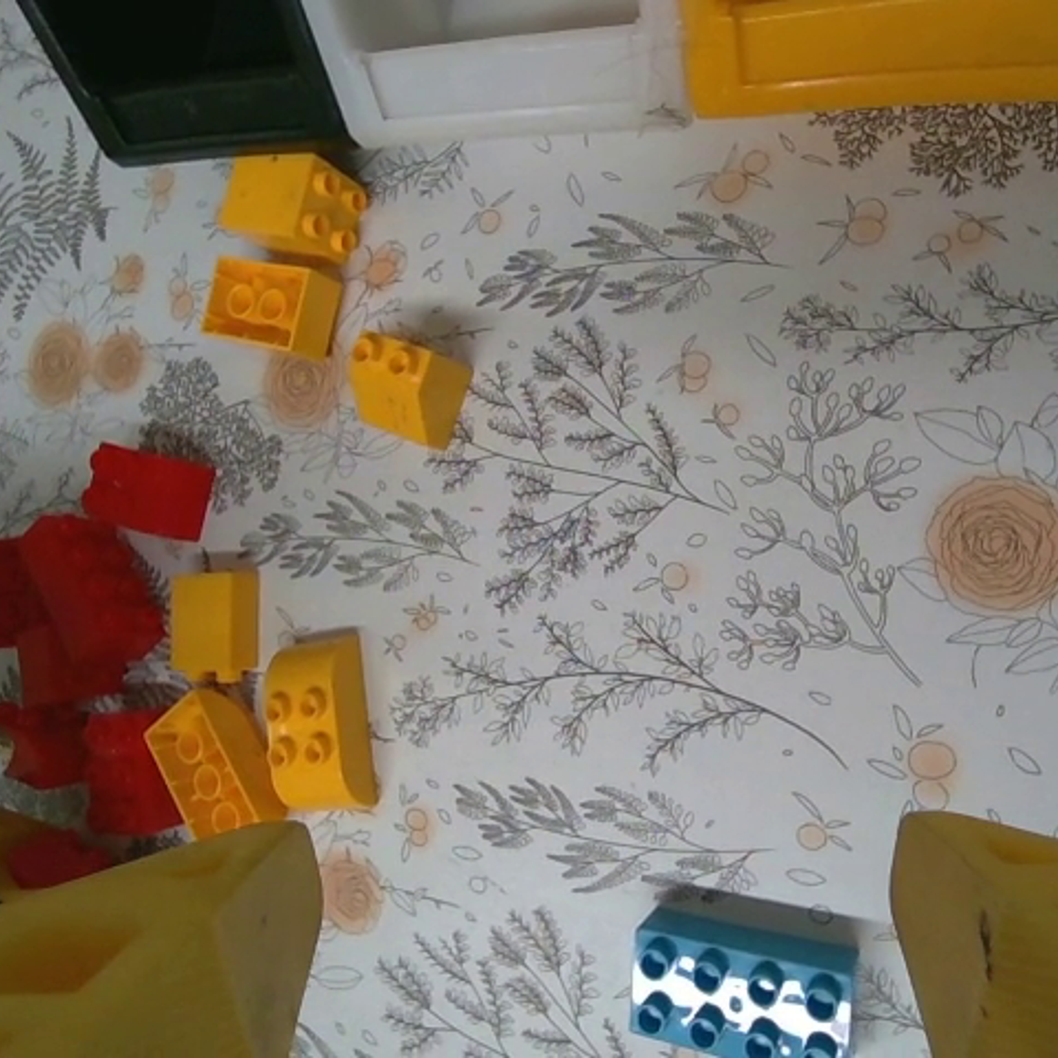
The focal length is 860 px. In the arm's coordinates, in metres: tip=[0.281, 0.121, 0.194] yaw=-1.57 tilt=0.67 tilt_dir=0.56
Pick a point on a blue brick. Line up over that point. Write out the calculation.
Blue brick: pixel (746, 977)
Where the gripper would land: (830, 709)
Offset right in the image: about -0.025 m
Offset up in the image: about -0.075 m
Image right, in the arm's axes = (cos(yaw), sin(yaw)) = (cos(-1.57), sin(-1.57)) = (0.001, -1.000)
Image up, in the arm's axes = (-sin(yaw), cos(yaw)) = (1.000, 0.001)
Move = offset right * image right + offset up * image up = -0.025 * (0.001, -1.000) + (-0.075) * (1.000, 0.001) = (-0.075, 0.025) m
Goal = tip + move = (0.281, 0.121) + (-0.075, 0.025) = (0.206, 0.146) m
Distance to move = sqrt((-0.075)^2 + 0.025^2) = 0.079 m
Lined up before moving (within 0.02 m)? 0.079 >= 0.02, so no
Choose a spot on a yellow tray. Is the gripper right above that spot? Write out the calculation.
Yellow tray: pixel (920, 56)
Where the gripper would land: (830, 709)
Offset right in the image: about 0.037 m
Offset up in the image: about 0.173 m
Image right, in the arm's axes = (cos(yaw), sin(yaw)) = (cos(-1.57), sin(-1.57)) = (0.001, -1.000)
Image up, in the arm's axes = (-sin(yaw), cos(yaw)) = (1.000, 0.001)
Move = offset right * image right + offset up * image up = 0.037 * (0.001, -1.000) + 0.173 * (1.000, 0.001) = (0.173, -0.037) m
Goal = tip + move = (0.281, 0.121) + (0.173, -0.037) = (0.454, 0.084) m
Distance to move = sqrt(0.173^2 + (-0.037)^2) = 0.177 m
Lined up (within 0.02 m)? 0.177 >= 0.02, so no
